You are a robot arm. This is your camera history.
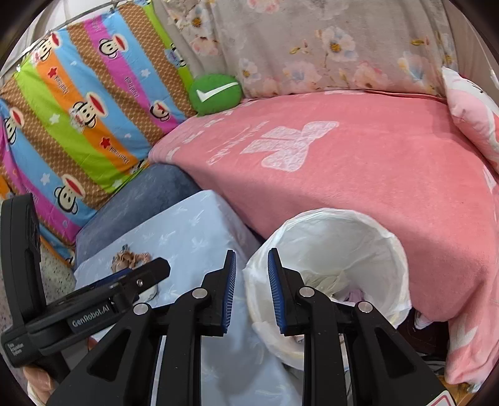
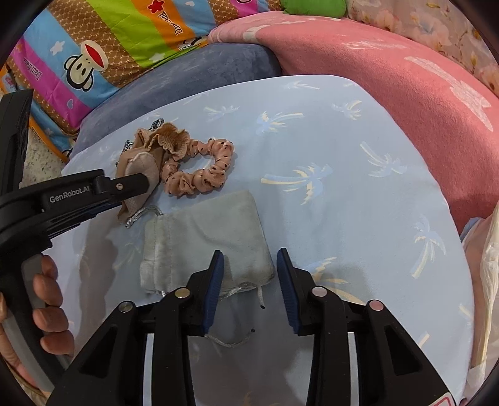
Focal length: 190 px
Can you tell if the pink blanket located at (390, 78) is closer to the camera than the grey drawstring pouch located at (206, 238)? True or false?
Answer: False.
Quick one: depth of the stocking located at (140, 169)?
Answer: Around 15.0 cm.
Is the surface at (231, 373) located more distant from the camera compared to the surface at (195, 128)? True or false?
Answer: False.
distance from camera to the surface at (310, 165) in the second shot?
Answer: I'd estimate 15.7 cm.
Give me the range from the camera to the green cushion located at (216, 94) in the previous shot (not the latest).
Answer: I'd say 107.0 cm.
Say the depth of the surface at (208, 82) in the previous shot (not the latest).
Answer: About 105.9 cm.
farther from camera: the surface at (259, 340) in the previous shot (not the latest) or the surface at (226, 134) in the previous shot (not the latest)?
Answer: Farther: the surface at (226, 134) in the previous shot (not the latest)
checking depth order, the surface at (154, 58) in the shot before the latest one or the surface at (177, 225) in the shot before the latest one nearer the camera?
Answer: I'd say the surface at (177, 225) in the shot before the latest one.
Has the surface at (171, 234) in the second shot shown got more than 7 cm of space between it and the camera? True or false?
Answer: True.
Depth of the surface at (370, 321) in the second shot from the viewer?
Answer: It's about 5.6 cm away.
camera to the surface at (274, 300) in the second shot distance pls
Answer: It's about 11.1 cm away.
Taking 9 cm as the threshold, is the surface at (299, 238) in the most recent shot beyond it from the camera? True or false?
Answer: True.
